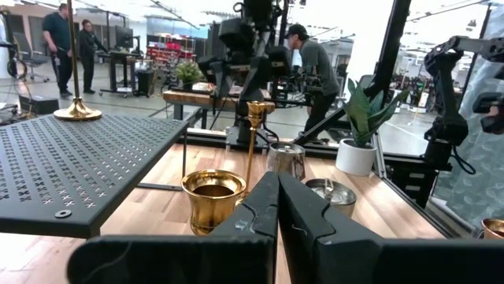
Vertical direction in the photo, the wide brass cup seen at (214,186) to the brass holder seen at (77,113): up.
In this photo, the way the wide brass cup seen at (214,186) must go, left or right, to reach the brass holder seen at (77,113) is left.
